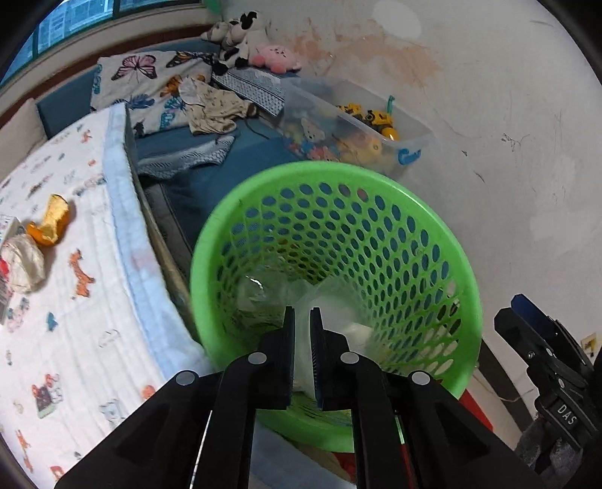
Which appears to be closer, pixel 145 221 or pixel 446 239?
pixel 145 221

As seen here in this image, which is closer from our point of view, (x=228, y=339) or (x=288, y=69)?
(x=228, y=339)

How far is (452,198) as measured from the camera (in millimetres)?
658

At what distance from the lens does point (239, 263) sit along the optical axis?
233 mm

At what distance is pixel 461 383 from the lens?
0.14 m

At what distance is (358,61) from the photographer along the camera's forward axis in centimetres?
61.1

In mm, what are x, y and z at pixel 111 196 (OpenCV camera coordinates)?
(-189, -60, 170)

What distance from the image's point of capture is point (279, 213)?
255 mm

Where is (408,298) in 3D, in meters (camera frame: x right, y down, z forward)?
(0.147, 0.058, 0.288)

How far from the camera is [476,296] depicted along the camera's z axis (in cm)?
18.9

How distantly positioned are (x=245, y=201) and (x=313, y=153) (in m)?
0.55

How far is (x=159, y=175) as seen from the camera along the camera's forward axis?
577 millimetres

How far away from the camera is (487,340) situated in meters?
0.73

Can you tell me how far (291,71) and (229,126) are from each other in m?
0.41

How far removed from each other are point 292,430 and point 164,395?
0.290 ft

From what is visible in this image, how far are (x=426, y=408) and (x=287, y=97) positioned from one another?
77.9 cm

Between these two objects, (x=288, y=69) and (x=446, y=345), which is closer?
(x=446, y=345)
